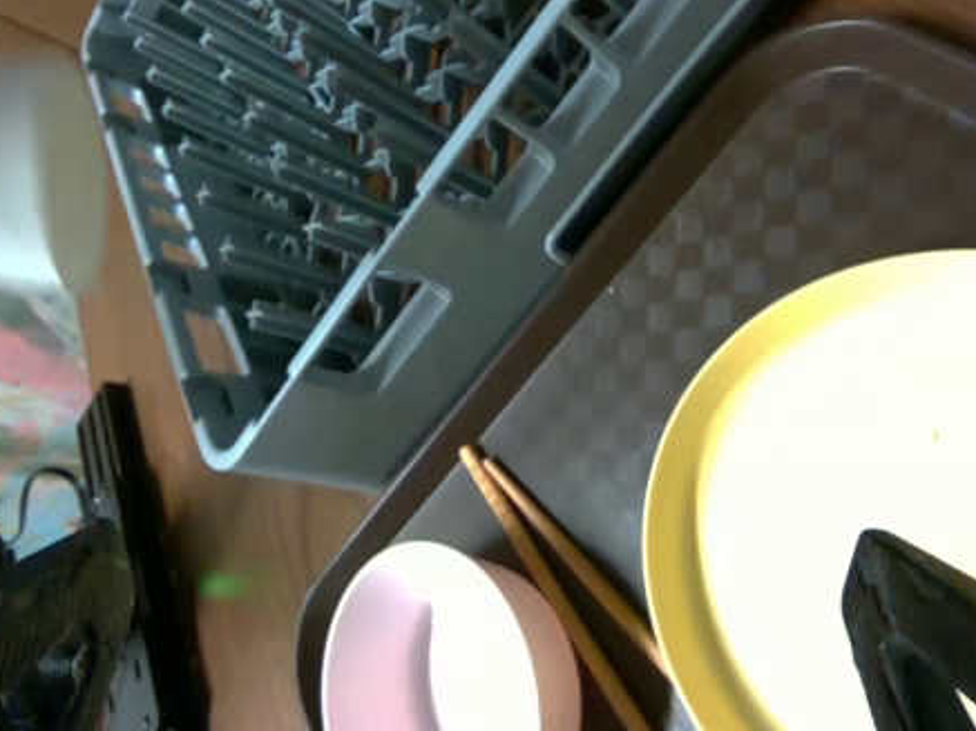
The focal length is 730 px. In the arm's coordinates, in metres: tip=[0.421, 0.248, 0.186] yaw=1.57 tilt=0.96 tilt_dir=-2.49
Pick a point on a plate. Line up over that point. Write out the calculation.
Plate: at (948, 403)
Spot straight below the gripper: (863, 562)
Offset right in the picture ≈ 0.031 m
Offset up in the picture ≈ 0.048 m
Picture right, in the arm's axes = (cos(yaw), sin(yaw)) = (cos(1.57), sin(1.57)) = (0.001, 1.000)
Picture up, in the arm's axes = (-sin(yaw), cos(yaw)) = (-1.000, 0.001)
Move = offset right * picture right + offset up * picture up = 0.031 * (0.001, 1.000) + 0.048 * (-1.000, 0.001) = (-0.048, 0.031) m
Target = tip + move = (0.421, 0.248) + (-0.048, 0.031) = (0.373, 0.279) m
Distance to move = sqrt((-0.048)^2 + 0.031^2) = 0.057 m
Lined up already (within 0.02 m)? 0.057 >= 0.02, so no
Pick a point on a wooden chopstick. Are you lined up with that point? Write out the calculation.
Wooden chopstick: at (586, 644)
Spot straight below the gripper: (863, 562)
Offset right in the picture ≈ -0.105 m
Offset up in the picture ≈ -0.034 m
Picture right, in the arm's axes = (cos(yaw), sin(yaw)) = (cos(1.57), sin(1.57)) = (0.001, 1.000)
Picture up, in the arm's axes = (-sin(yaw), cos(yaw)) = (-1.000, 0.001)
Move = offset right * picture right + offset up * picture up = -0.105 * (0.001, 1.000) + (-0.034) * (-1.000, 0.001) = (0.034, -0.105) m
Target = tip + move = (0.421, 0.248) + (0.034, -0.105) = (0.455, 0.143) m
Distance to move = sqrt(0.034^2 + (-0.105)^2) = 0.110 m
Lined up (within 0.02 m)? 0.110 >= 0.02, so no
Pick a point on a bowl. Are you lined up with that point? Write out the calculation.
Bowl: at (447, 642)
Spot straight below the gripper: (863, 562)
Offset right in the picture ≈ -0.183 m
Offset up in the picture ≈ -0.040 m
Picture right, in the arm's axes = (cos(yaw), sin(yaw)) = (cos(1.57), sin(1.57)) = (0.001, 1.000)
Picture up, in the arm's axes = (-sin(yaw), cos(yaw)) = (-1.000, 0.001)
Move = offset right * picture right + offset up * picture up = -0.183 * (0.001, 1.000) + (-0.040) * (-1.000, 0.001) = (0.040, -0.183) m
Target = tip + move = (0.421, 0.248) + (0.040, -0.183) = (0.461, 0.065) m
Distance to move = sqrt(0.040^2 + (-0.183)^2) = 0.187 m
Lined up (within 0.02 m)? 0.187 >= 0.02, so no
